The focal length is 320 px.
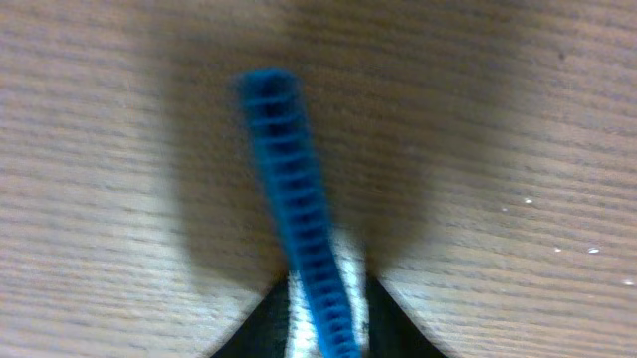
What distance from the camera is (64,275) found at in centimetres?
9.1

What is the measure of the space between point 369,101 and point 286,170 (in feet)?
0.085

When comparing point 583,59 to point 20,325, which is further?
point 20,325

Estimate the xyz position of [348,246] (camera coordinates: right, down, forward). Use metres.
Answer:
(0.008, 0.019, 0.091)

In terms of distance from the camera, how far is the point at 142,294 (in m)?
0.094

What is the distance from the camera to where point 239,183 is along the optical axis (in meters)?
0.084

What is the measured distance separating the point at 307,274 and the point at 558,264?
7.6cm

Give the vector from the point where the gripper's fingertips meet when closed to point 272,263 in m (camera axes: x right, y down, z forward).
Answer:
(-0.013, -0.010, -0.003)

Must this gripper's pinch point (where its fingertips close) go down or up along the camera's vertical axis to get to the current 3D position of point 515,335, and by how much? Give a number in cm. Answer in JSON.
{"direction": "down", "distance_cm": 1.7}

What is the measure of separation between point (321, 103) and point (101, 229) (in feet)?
0.224

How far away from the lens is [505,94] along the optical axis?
0.257 ft

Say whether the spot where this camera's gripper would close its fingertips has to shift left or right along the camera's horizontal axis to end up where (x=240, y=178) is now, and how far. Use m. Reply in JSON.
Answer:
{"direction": "left", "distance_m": 0.020}

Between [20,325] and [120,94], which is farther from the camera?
[20,325]

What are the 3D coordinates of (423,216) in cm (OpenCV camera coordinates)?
(2.8, 1.0, 8.9)

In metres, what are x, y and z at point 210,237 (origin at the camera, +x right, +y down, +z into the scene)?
(-0.030, 0.016, 0.088)

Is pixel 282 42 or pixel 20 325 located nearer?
pixel 282 42

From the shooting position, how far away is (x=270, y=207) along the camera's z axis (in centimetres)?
8.6

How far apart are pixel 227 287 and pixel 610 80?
0.114 metres

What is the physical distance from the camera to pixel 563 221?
0.297 ft

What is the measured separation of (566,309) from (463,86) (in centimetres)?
8.1

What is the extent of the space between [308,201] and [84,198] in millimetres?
59

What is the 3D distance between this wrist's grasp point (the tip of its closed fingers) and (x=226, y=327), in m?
0.031

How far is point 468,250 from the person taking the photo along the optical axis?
0.093 meters

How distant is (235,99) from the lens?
76mm

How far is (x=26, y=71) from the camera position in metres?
0.073
